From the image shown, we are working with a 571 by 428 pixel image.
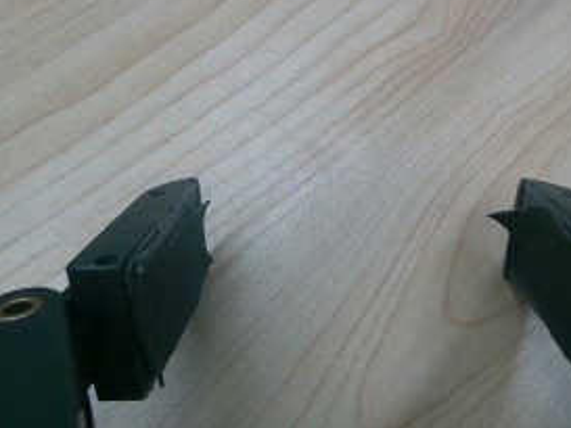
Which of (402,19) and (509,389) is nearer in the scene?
(509,389)

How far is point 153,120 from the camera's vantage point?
0.415 ft

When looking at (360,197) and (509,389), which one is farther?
(360,197)

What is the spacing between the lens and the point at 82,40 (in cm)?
14.1

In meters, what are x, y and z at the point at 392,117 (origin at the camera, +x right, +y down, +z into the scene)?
(0.029, -0.026, 0.121)

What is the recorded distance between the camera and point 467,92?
123 millimetres

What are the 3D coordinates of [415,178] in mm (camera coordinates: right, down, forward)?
(33, -9, 113)

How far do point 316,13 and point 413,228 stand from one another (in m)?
0.077

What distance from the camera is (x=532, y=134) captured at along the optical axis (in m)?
0.116

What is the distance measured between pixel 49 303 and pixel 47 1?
12.2 centimetres

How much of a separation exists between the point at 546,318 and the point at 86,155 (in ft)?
0.373

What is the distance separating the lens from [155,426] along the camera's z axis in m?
0.092

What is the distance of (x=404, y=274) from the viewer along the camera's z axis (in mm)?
102

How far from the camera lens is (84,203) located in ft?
0.382

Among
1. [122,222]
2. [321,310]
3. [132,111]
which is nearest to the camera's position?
[122,222]

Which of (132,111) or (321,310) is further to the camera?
(132,111)

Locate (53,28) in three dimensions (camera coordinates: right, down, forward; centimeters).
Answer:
(-7.0, -5.7, 14.4)

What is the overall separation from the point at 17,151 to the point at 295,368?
0.302 feet

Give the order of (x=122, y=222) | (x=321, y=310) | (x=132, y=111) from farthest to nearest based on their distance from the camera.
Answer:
(x=132, y=111) → (x=321, y=310) → (x=122, y=222)

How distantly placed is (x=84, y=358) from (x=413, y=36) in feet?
0.395

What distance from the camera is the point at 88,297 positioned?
6.7 centimetres

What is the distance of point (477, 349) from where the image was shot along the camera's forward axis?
9.3cm

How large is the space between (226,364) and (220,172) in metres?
0.047
